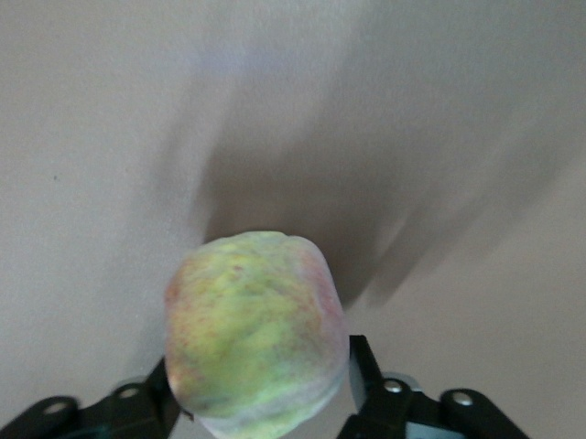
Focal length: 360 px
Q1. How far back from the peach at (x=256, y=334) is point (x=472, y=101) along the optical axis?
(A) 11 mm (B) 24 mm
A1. (B)

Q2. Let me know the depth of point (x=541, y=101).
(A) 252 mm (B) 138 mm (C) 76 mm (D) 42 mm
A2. (B)

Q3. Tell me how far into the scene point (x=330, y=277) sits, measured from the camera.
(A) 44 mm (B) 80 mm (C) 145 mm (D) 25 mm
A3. (C)

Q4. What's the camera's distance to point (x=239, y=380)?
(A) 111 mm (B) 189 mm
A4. (A)

